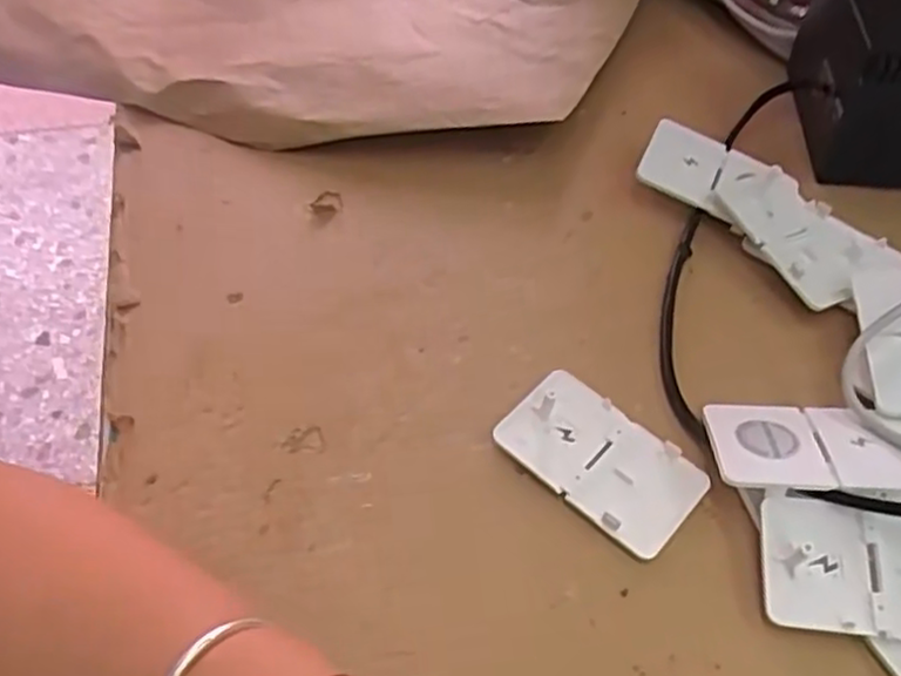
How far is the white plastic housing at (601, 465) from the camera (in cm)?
34.9
